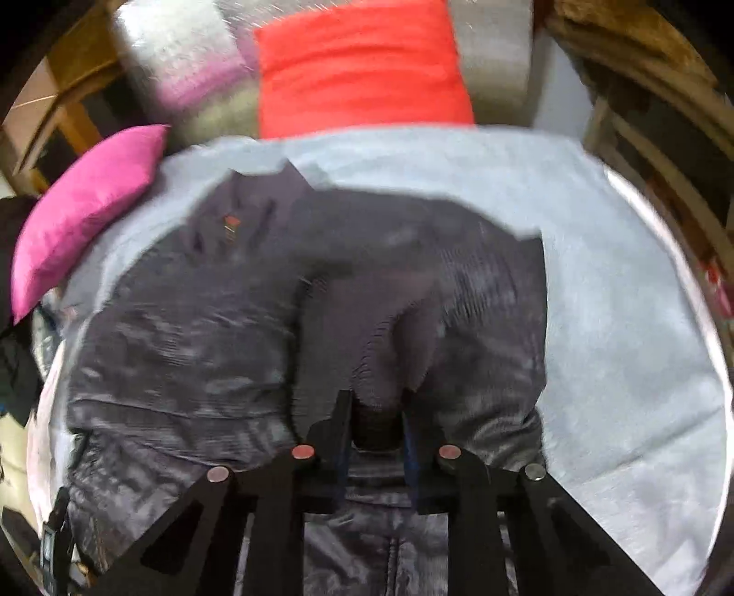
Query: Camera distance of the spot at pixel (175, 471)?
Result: 155 millimeters or so.
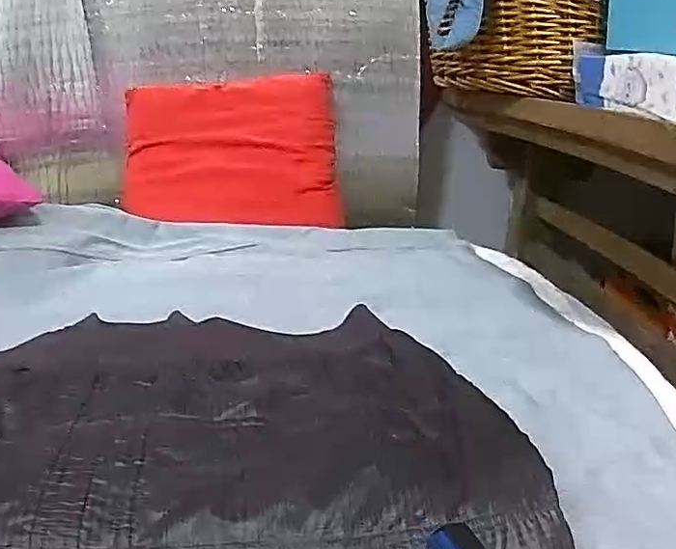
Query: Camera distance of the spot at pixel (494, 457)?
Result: 322 millimeters or so.
